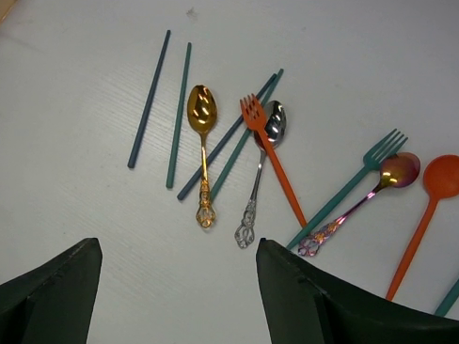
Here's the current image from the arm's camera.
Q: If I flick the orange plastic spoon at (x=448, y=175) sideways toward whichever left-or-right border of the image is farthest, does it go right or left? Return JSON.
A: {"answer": "left"}
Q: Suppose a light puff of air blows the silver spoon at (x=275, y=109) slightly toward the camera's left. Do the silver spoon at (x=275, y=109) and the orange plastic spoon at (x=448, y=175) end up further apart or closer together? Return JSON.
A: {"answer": "further apart"}
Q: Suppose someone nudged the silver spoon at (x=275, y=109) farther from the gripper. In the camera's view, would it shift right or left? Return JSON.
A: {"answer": "right"}
